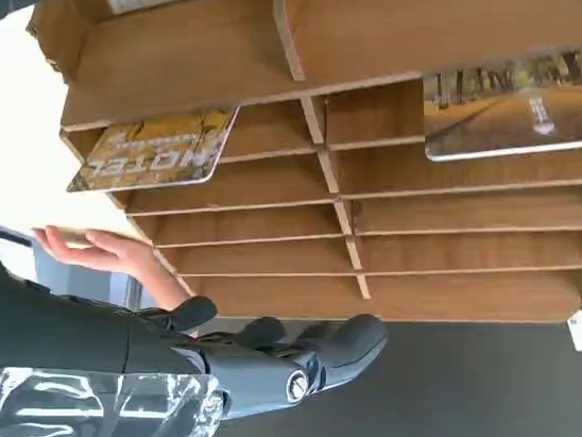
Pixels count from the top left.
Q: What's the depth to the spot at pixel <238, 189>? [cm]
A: 20.0
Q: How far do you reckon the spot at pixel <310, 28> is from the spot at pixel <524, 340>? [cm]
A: 25.8
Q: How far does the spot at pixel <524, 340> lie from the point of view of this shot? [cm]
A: 30.8
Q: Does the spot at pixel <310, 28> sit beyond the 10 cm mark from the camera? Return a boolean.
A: True
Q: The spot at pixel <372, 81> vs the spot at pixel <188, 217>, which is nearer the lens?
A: spot at pixel <372, 81>
